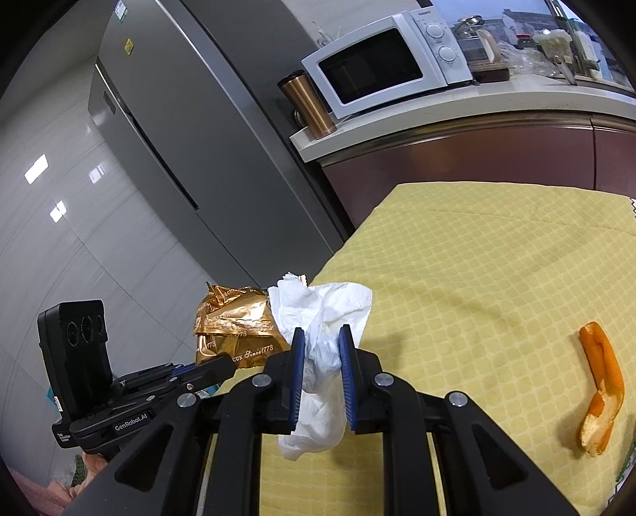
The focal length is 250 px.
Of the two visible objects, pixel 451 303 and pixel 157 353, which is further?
pixel 157 353

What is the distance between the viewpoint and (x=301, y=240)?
29.68 inches

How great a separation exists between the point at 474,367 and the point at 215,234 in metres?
1.030

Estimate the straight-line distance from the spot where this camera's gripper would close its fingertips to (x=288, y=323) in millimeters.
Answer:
20

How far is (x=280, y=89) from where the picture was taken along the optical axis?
0.514m

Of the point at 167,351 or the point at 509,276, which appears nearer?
the point at 509,276

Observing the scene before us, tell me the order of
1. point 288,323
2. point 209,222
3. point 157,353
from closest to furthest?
point 288,323, point 209,222, point 157,353

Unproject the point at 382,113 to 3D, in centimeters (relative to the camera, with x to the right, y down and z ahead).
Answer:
(15.9, -40.7, 50.5)

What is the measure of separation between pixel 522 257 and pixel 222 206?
33.75 inches

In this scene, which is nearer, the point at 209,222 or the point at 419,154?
the point at 419,154

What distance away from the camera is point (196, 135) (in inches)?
22.73

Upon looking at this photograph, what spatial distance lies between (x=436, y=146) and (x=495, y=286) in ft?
1.381

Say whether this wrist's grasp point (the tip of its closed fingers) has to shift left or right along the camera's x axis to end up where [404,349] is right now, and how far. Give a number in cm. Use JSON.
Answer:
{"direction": "right", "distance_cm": 6.4}

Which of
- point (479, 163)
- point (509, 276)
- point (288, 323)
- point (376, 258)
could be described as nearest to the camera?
point (288, 323)

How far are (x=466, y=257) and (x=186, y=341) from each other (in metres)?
1.472

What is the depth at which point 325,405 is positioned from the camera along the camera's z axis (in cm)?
10.8

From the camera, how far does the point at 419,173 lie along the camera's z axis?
0.512m

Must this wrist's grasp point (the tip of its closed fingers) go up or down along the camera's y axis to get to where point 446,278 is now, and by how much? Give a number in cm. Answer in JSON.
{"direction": "up", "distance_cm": 3.3}

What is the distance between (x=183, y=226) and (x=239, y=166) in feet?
2.080

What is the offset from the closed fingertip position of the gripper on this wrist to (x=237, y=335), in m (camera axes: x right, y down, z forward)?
(-0.063, 0.010, 0.045)

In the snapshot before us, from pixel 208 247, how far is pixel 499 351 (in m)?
1.190

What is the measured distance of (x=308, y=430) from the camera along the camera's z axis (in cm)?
10.2

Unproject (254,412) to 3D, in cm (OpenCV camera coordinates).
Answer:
(-2.0, 4.2, 6.4)

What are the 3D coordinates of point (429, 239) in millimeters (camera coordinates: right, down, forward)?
(117, -37, 241)

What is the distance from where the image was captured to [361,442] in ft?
0.445

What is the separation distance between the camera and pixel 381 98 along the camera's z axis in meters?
0.560

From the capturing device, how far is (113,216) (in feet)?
3.015
